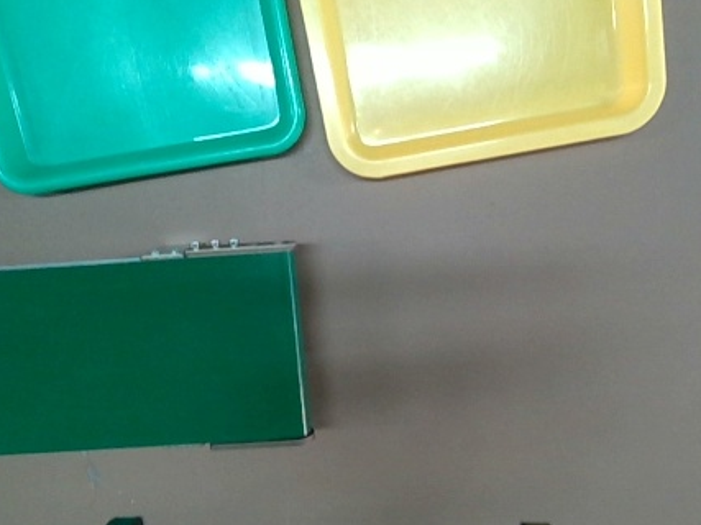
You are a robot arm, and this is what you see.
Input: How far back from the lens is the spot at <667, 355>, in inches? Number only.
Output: 21.6
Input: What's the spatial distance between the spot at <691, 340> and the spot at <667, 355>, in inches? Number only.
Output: 1.0
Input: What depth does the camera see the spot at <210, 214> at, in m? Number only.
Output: 0.543
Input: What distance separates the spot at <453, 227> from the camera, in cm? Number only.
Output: 53.8
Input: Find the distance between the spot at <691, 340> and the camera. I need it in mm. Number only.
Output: 546
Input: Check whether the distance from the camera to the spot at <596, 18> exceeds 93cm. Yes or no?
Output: no
